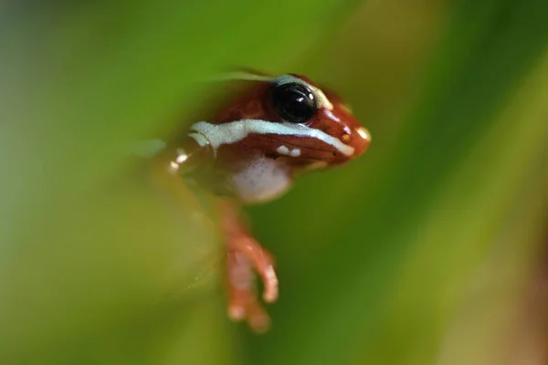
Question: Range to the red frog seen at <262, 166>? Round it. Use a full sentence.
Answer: The red frog seen at <262, 166> sits 5 centimeters from the camera.

